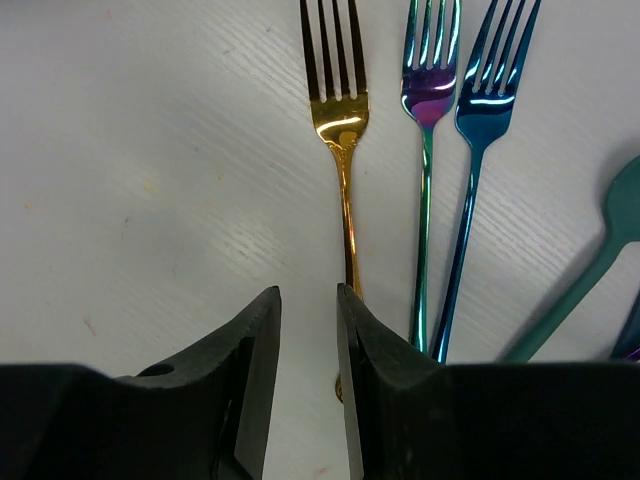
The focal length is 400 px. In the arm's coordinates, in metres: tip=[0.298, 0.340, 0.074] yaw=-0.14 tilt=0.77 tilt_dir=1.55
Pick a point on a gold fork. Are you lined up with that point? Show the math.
Gold fork: at (343, 140)
Going straight down, the gripper lands at: (321, 272)
Offset right in the image ≈ 0.011 m
Offset up in the image ≈ 0.062 m
Image right, in the arm's axes = (cos(yaw), sin(yaw)) = (cos(-0.14), sin(-0.14)) = (0.990, -0.140)
Image up, in the arm's axes = (-sin(yaw), cos(yaw)) = (0.140, 0.990)
Move = offset right * image right + offset up * image up = 0.011 * (0.990, -0.140) + 0.062 * (0.140, 0.990) = (0.020, 0.060) m
New position = tip + move = (0.298, 0.340) + (0.020, 0.060) = (0.318, 0.400) m
Distance to move = sqrt(0.020^2 + 0.060^2) = 0.063 m
Lined up (within 0.02 m)? 0.063 >= 0.02, so no
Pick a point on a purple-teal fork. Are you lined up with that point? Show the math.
Purple-teal fork: at (426, 120)
Going straight down, the gripper lands at: (321, 272)
Offset right in the image ≈ 0.048 m
Offset up in the image ≈ 0.070 m
Image right, in the arm's axes = (cos(yaw), sin(yaw)) = (cos(-0.14), sin(-0.14)) = (0.990, -0.140)
Image up, in the arm's axes = (-sin(yaw), cos(yaw)) = (0.140, 0.990)
Move = offset right * image right + offset up * image up = 0.048 * (0.990, -0.140) + 0.070 * (0.140, 0.990) = (0.057, 0.063) m
New position = tip + move = (0.298, 0.340) + (0.057, 0.063) = (0.355, 0.403) m
Distance to move = sqrt(0.057^2 + 0.063^2) = 0.085 m
Lined up (within 0.02 m)? 0.085 >= 0.02, so no
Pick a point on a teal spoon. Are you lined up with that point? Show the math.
Teal spoon: at (610, 240)
Going straight down, the gripper lands at: (321, 272)
Offset right in the image ≈ 0.130 m
Offset up in the image ≈ 0.016 m
Image right, in the arm's axes = (cos(yaw), sin(yaw)) = (cos(-0.14), sin(-0.14)) = (0.990, -0.140)
Image up, in the arm's axes = (-sin(yaw), cos(yaw)) = (0.140, 0.990)
Move = offset right * image right + offset up * image up = 0.130 * (0.990, -0.140) + 0.016 * (0.140, 0.990) = (0.131, -0.002) m
New position = tip + move = (0.298, 0.340) + (0.131, -0.002) = (0.429, 0.338) m
Distance to move = sqrt(0.131^2 + (-0.002)^2) = 0.131 m
Lined up (within 0.02 m)? 0.131 >= 0.02, so no
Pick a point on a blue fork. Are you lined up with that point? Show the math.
Blue fork: at (478, 120)
Going straight down, the gripper lands at: (321, 272)
Offset right in the image ≈ 0.071 m
Offset up in the image ≈ 0.070 m
Image right, in the arm's axes = (cos(yaw), sin(yaw)) = (cos(-0.14), sin(-0.14)) = (0.990, -0.140)
Image up, in the arm's axes = (-sin(yaw), cos(yaw)) = (0.140, 0.990)
Move = offset right * image right + offset up * image up = 0.071 * (0.990, -0.140) + 0.070 * (0.140, 0.990) = (0.080, 0.059) m
New position = tip + move = (0.298, 0.340) + (0.080, 0.059) = (0.378, 0.399) m
Distance to move = sqrt(0.080^2 + 0.059^2) = 0.099 m
Lined up (within 0.02 m)? 0.099 >= 0.02, so no
